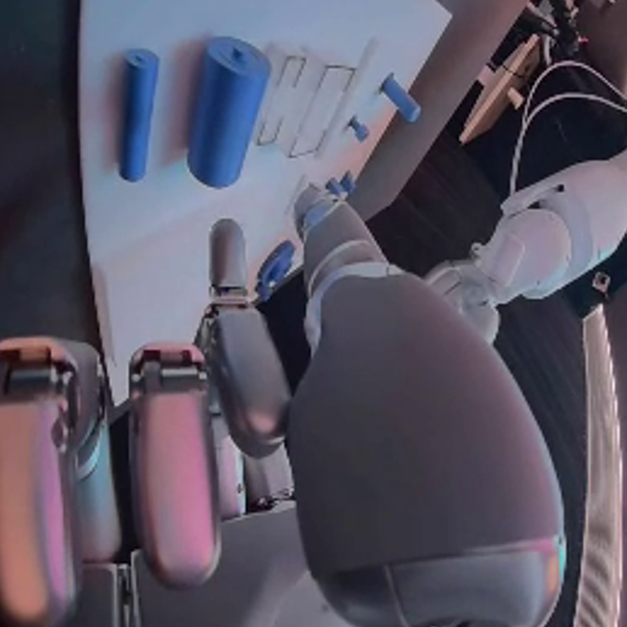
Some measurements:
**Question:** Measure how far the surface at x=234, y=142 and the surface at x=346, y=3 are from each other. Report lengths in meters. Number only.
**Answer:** 0.121

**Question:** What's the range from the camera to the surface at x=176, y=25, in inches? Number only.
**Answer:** 4.6

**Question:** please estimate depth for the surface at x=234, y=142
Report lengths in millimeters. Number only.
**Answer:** 157

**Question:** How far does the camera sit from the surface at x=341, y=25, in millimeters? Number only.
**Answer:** 198

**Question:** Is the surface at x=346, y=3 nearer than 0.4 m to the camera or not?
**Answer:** yes

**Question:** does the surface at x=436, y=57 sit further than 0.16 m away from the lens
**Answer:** yes

